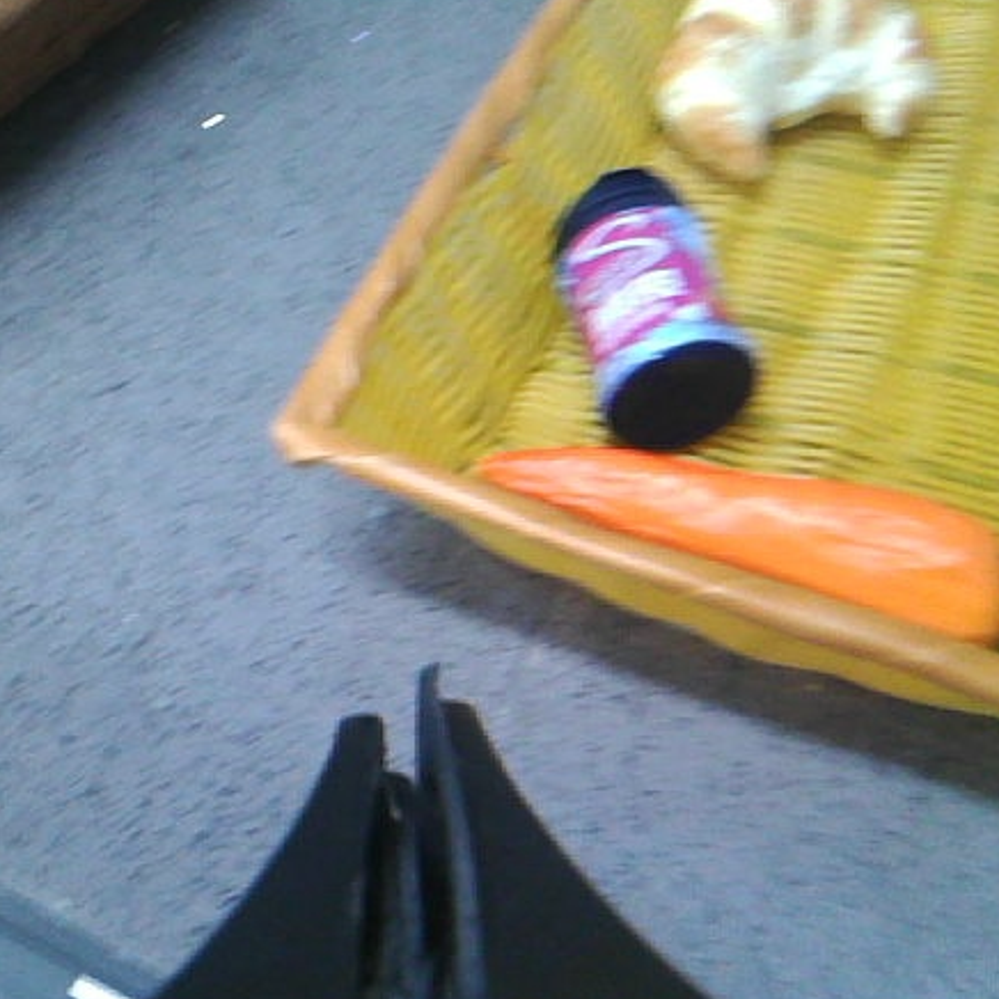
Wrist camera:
need width of the small jar
Tell me briefly.
0.040 m, roughly.
Straight-line distance, the yellow basket located at (420, 207) to the carrot located at (752, 528)? Tell me briefly.
About 0.136 m, straight-line.
Whats the length of the small jar
Tell me briefly.
Probably 0.090 m.
the depth at the carrot? Answer in a sentence.
That's 0.298 m.
